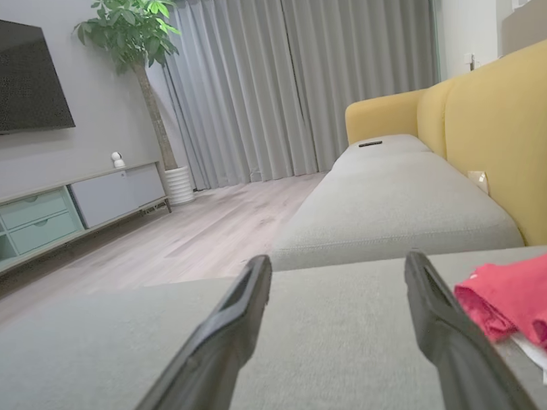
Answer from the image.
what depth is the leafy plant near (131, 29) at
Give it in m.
About 3.34 m
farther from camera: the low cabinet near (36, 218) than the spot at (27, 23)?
No
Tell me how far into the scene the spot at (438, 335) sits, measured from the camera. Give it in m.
About 0.07 m
